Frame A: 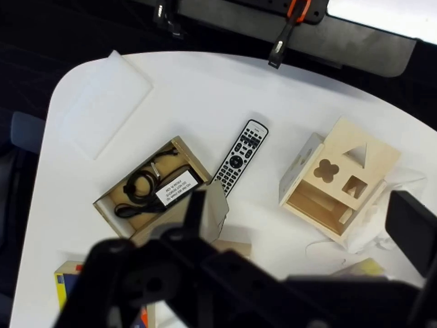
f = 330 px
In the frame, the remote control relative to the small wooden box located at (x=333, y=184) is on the left.
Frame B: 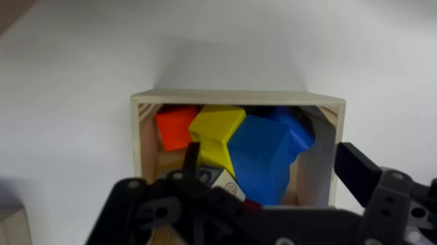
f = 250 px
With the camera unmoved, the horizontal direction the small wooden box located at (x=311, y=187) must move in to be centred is left.
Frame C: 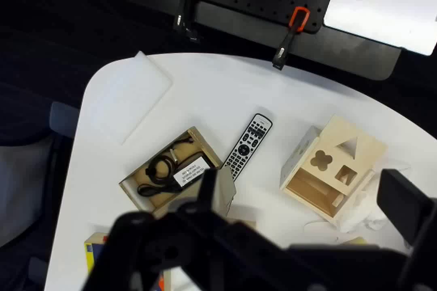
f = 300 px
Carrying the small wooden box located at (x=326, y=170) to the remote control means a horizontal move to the left in the frame.
